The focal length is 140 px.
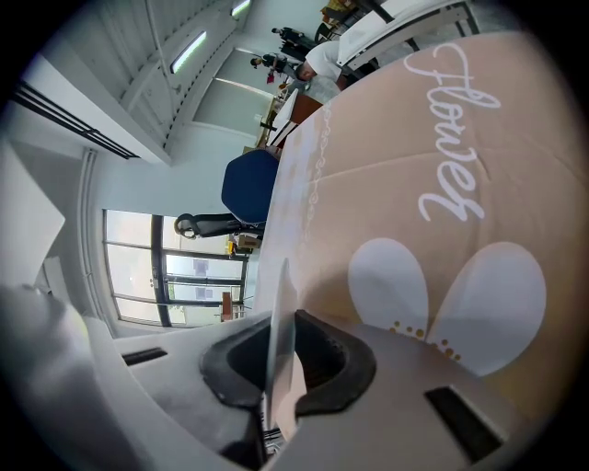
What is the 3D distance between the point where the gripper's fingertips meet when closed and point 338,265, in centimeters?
6.2

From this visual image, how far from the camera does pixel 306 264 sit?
17.4 centimetres

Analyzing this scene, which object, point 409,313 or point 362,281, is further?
point 362,281

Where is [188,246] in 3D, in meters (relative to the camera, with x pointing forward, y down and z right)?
(3.156, 0.135, -2.805)

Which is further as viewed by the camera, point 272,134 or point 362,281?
point 272,134

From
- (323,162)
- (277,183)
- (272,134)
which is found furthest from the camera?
(272,134)

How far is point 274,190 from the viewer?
0.306 meters

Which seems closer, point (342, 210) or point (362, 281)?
point (362, 281)

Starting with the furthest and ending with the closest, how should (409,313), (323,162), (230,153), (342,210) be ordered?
(230,153)
(323,162)
(342,210)
(409,313)

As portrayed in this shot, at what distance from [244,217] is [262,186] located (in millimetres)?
220

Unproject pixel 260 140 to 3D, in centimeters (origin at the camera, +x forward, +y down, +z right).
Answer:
(267.8, -225.7, -75.3)

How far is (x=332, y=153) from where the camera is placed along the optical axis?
0.149 meters

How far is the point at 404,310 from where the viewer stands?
0.072 meters

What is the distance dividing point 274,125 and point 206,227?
51.78 inches

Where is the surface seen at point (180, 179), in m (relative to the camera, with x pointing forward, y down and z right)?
(2.540, -1.415, -2.626)

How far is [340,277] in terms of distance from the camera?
0.125 meters

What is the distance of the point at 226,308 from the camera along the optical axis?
114.5 centimetres

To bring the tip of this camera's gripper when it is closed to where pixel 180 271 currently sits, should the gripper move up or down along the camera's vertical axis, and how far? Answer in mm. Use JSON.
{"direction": "down", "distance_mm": 788}

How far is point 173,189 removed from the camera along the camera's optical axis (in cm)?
250.7

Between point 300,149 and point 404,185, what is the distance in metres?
0.199

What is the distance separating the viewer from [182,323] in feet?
10.609

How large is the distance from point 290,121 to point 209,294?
4.414 metres

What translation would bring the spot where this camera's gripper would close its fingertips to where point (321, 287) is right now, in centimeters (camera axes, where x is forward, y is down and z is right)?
(3.9, -0.3, 3.6)

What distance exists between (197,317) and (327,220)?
5064mm

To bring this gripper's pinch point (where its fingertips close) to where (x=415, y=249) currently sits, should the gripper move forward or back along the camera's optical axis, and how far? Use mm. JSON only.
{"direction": "back", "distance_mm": 34}

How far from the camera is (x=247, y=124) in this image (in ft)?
9.516

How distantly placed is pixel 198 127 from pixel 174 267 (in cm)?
362.6
